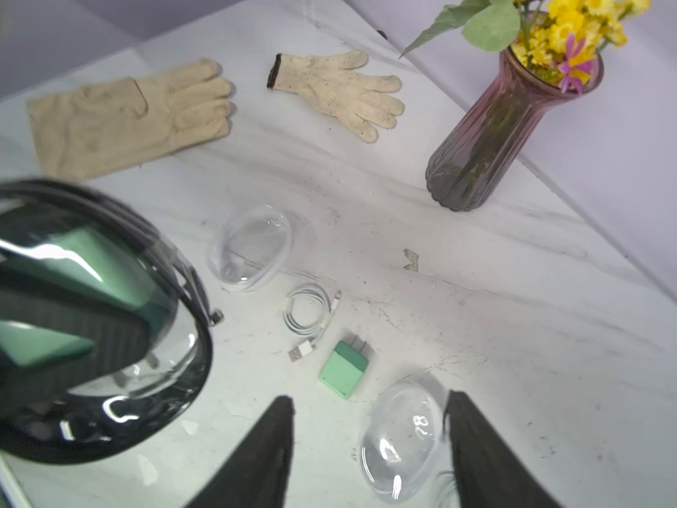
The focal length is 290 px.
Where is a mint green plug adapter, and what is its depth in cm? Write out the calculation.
Location: (340, 376)
Edge pixels: (330, 356), (362, 375)
Apparent span = √((362 - 330)² + (375 - 356)²) = 37 px
True span ≈ 4.0 cm
Depth = focal length · true span / apparent span = 290 · 4.0 / 37 = 31.4 cm
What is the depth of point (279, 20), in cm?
51.8
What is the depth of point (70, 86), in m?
0.401
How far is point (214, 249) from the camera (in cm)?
34.9
